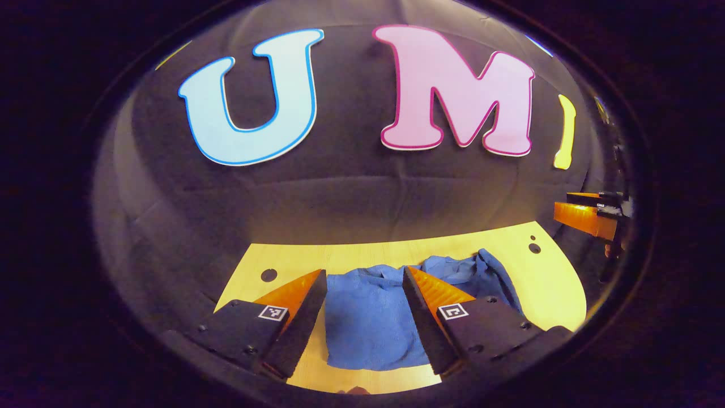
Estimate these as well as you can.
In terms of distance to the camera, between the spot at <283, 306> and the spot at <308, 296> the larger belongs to the spot at <308, 296>.
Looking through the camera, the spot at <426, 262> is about forty-one centimetres away.
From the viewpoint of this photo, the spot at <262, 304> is seven centimetres away.
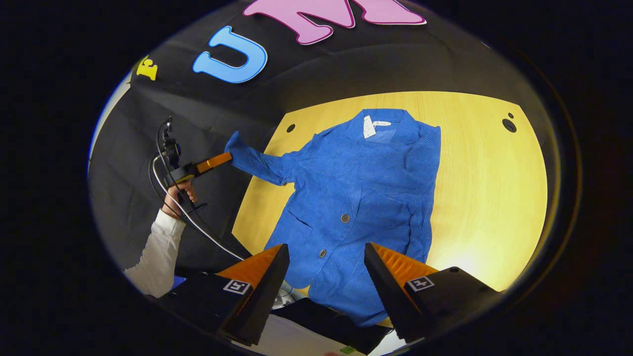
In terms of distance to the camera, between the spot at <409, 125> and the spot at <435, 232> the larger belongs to the spot at <409, 125>.
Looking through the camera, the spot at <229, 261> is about one hundred centimetres away.
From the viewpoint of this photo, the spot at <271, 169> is fifty-seven centimetres away.
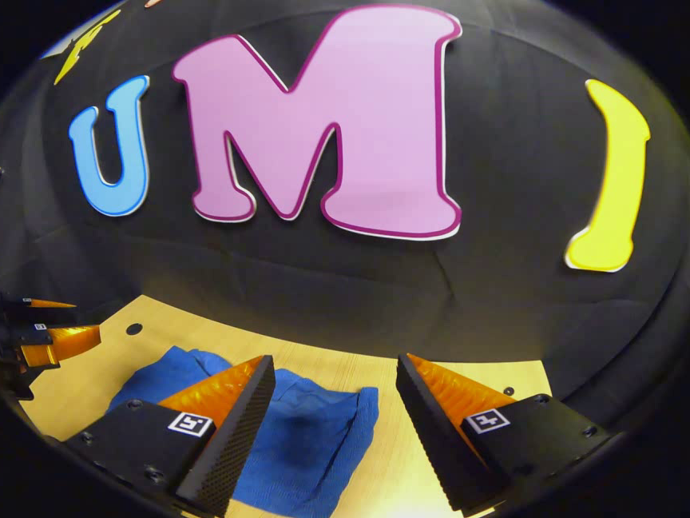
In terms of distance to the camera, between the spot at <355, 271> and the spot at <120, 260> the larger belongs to the spot at <120, 260>.
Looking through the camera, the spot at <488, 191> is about twenty-six centimetres away.
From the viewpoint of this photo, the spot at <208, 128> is twenty-five centimetres away.
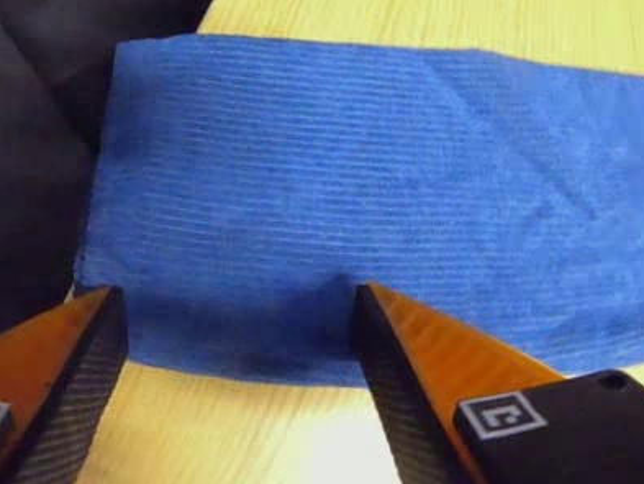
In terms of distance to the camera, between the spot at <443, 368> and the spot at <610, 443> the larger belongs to the spot at <443, 368>.
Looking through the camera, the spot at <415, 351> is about twelve centimetres away.
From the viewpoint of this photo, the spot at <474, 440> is eight centimetres away.
